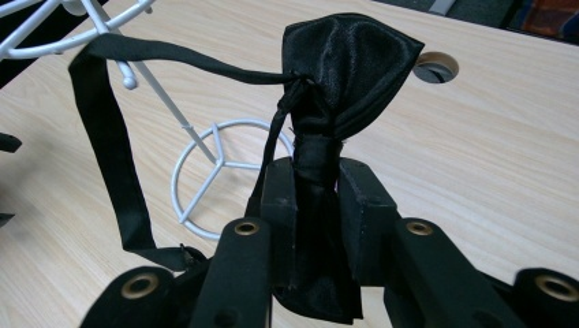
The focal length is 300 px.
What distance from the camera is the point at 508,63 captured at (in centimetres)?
32.2

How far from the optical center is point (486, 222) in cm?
25.2

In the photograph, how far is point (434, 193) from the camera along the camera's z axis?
27.1 centimetres

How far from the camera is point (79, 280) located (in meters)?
0.289

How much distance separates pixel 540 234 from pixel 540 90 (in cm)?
15.3

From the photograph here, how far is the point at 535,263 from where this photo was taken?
232 mm

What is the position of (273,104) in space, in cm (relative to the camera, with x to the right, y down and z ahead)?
(-1.8, -7.0, 35.2)

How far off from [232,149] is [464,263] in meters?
0.291

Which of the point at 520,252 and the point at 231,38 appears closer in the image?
the point at 520,252

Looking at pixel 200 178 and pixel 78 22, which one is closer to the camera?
pixel 200 178

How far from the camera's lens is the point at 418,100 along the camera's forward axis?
0.320m

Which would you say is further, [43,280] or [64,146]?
[64,146]

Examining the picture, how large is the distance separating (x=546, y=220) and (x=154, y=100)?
1.433ft

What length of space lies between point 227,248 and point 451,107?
31.6 cm

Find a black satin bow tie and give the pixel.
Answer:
(344, 69)

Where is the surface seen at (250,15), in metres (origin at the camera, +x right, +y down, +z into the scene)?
(-0.057, -0.219, 0.437)

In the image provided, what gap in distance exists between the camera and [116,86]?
41.5 centimetres

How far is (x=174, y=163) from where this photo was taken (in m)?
0.337
